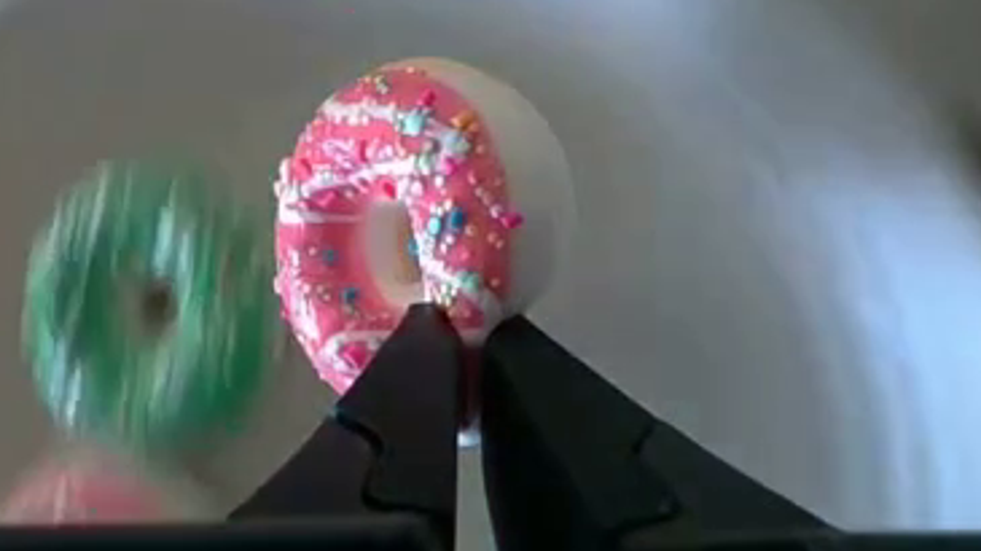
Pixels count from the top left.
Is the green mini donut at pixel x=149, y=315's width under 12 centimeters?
Yes
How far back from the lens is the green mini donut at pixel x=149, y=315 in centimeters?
15.7 centimeters
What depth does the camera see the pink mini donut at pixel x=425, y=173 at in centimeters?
10.5 centimeters
